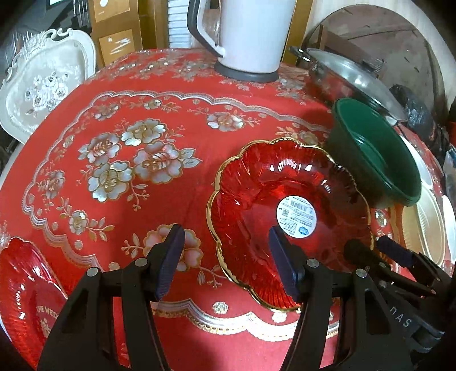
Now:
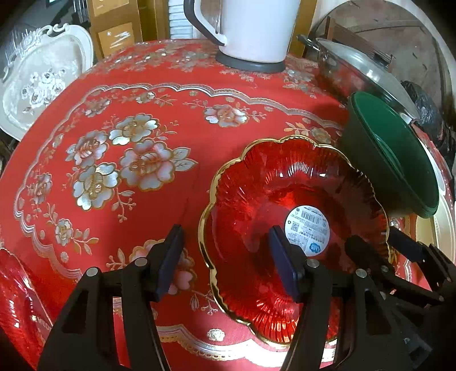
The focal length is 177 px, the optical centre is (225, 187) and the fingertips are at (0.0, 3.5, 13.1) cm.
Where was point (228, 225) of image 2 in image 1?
[230, 211]
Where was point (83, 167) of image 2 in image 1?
[97, 165]
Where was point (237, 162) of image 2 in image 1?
[236, 159]
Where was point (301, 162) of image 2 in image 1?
[290, 160]
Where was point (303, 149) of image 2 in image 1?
[291, 149]
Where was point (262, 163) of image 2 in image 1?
[256, 160]
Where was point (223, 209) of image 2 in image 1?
[225, 197]
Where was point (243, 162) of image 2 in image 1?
[241, 160]
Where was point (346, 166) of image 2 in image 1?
[331, 164]
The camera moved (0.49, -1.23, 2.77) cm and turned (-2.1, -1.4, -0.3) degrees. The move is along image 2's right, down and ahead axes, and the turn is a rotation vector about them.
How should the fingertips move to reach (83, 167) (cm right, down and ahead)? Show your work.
In image 1: (97, 165)
Lens distortion: too large to triangulate
Estimated depth ~ 14.6 cm
Right of the camera ~ -15.5 cm
Down from the camera ~ -2.1 cm
From the fingertips = (right, down, depth) - fingertips = (-15.5, -2.1, 14.6) - (0.0, 3.5, 13.1) = (-15.5, -5.6, 1.5) cm
Between the fingers? no
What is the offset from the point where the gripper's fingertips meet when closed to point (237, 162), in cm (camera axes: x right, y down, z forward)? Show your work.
In image 1: (236, 159)
Lens distortion: small
With the camera's turn undone = (236, 159) rotated by (2.1, 1.4, 0.3) degrees = (241, 152)
Parallax in y = 152 - 162 = -10 px
Pixels from centre = 152 - 187 = -35 px
Depth = (focal length * move down - pixels from centre * move ahead) / parallax = (177 * (-1.23) - (-35) * 2.77) / (-10) = (-217.71 - (-96.95)) / (-10) = -120.76 / (-10) = 12.1 cm
Right of the camera = (x - centre x) * depth / focal length = (237 - 225) * 12.1 / 177 = 0.8 cm
Down from the camera = (y - centre y) * depth / focal length = (162 - 187) * 12.1 / 177 = -1.7 cm
From the fingertips = (right, down, depth) - fingertips = (0.8, -1.7, 12.1) - (0.0, 3.5, 13.1) = (0.8, -5.2, -1.0) cm
Between the fingers? no
